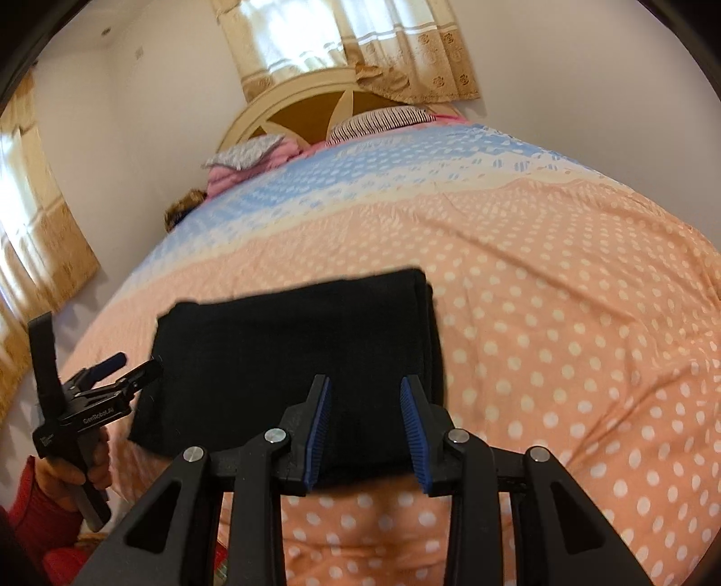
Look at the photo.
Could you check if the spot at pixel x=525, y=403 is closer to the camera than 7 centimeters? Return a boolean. false
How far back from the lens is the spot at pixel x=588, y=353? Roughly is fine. approx. 14 centimeters
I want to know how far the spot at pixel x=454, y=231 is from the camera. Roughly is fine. approx. 26 centimeters
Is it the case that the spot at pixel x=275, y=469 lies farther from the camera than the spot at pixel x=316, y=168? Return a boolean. false
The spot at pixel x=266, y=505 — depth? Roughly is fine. approx. 5 centimeters
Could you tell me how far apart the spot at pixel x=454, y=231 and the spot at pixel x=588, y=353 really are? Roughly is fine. approx. 17 centimeters
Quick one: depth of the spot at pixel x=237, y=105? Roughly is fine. approx. 143 centimeters
